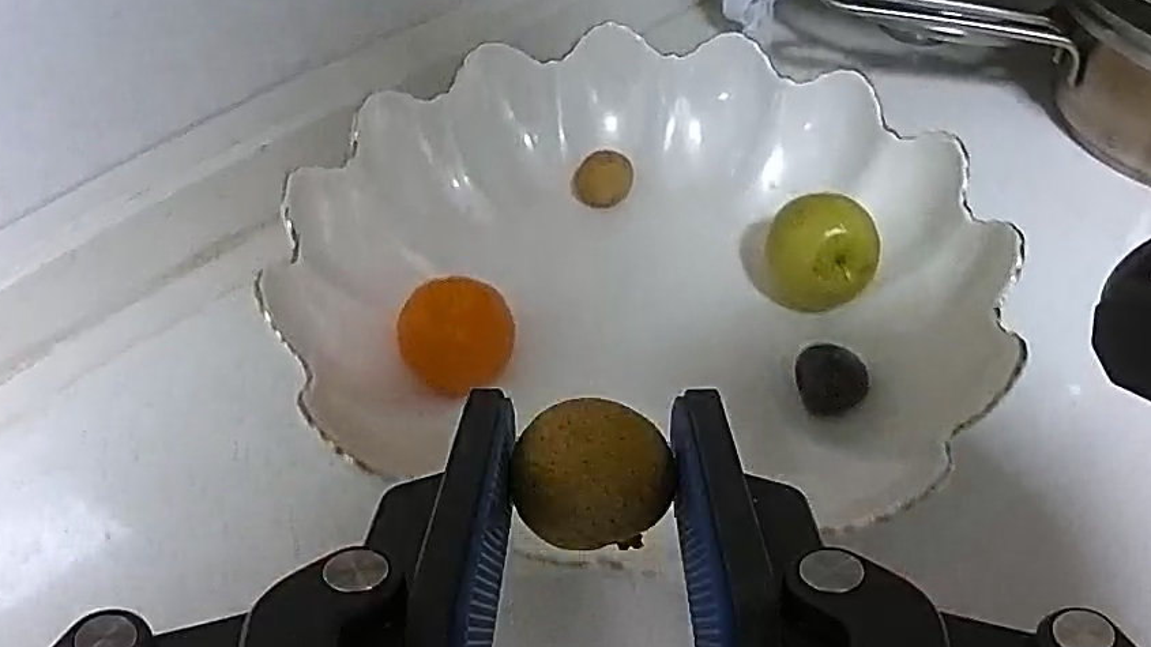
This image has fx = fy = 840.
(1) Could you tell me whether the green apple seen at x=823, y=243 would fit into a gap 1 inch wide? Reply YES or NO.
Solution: NO
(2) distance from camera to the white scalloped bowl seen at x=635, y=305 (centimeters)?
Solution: Roughly 35.3 centimeters
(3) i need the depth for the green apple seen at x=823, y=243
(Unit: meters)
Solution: Roughly 0.322 meters
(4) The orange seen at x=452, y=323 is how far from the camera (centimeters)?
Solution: Roughly 30.0 centimeters
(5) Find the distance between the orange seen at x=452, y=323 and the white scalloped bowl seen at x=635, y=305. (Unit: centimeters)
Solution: Roughly 8.7 centimeters
